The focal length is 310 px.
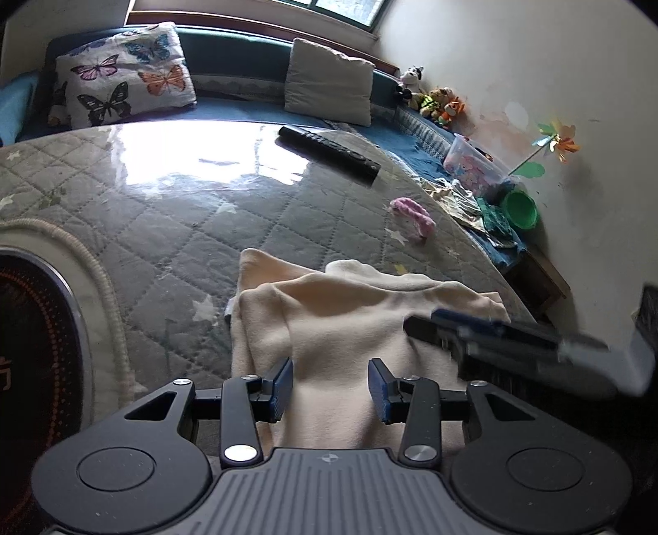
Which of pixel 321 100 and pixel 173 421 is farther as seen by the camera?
pixel 321 100

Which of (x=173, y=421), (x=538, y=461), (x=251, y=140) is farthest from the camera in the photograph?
(x=251, y=140)

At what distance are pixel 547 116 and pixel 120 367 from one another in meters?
2.059

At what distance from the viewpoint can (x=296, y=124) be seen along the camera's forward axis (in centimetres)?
145.5

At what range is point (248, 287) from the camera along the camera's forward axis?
0.206 metres

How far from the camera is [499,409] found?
7.7cm

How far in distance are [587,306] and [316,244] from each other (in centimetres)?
177.5

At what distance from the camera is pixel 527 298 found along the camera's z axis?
1447 millimetres

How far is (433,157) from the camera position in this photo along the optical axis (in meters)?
1.794

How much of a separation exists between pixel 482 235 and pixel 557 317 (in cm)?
80.8

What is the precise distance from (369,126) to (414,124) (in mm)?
350

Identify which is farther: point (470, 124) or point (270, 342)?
point (470, 124)

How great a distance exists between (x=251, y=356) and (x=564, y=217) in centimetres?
184.7

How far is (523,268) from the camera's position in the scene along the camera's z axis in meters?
1.416

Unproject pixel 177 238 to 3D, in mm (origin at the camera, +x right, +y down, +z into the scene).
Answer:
(-124, -25, 232)

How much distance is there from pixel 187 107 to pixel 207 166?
3.804ft

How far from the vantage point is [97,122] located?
0.836 metres

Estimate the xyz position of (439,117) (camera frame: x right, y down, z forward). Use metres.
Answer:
(0.751, -1.044, 1.848)

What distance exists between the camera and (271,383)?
0.339ft

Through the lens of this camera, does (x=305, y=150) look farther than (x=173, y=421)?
Yes

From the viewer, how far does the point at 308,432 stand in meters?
0.134

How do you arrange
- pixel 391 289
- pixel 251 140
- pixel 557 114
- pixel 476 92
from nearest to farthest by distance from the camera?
1. pixel 391 289
2. pixel 251 140
3. pixel 557 114
4. pixel 476 92

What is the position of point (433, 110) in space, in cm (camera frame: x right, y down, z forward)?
(72.1, -110.4, 186.7)
